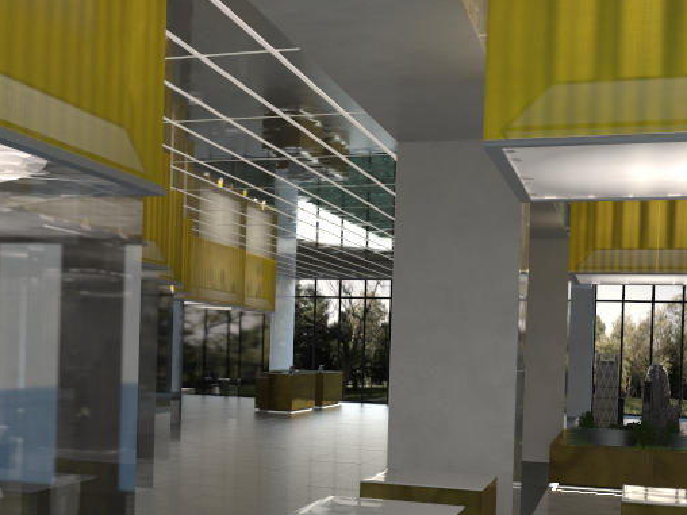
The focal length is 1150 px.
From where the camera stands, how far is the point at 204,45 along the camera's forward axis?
1300cm

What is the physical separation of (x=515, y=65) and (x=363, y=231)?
80.5 feet

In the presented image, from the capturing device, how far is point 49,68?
789 cm

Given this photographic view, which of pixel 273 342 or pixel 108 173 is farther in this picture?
pixel 273 342

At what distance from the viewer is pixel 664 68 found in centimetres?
885

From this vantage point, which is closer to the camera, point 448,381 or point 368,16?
point 368,16

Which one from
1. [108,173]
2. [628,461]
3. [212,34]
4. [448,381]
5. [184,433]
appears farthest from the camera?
[184,433]

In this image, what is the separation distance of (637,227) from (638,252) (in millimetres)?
455

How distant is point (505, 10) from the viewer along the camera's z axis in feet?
29.9

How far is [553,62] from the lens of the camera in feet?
29.6

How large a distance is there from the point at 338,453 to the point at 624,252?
29.4 ft

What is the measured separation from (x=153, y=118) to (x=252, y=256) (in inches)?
1277

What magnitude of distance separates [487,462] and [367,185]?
9.75 meters

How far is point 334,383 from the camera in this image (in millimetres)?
52257

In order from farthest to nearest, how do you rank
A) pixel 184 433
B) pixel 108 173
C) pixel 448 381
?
pixel 184 433, pixel 448 381, pixel 108 173

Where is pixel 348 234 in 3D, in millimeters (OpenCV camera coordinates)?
(79, -646, 34432)

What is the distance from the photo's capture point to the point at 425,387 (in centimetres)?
1570

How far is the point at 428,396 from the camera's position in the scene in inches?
617

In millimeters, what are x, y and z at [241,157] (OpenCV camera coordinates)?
(-1830, -1781, 20860)

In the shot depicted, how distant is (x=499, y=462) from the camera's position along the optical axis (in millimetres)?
15411

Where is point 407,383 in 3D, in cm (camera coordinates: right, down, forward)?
(83, 169, 1576)

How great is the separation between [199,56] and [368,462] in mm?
14799

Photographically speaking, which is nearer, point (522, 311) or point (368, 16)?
point (368, 16)
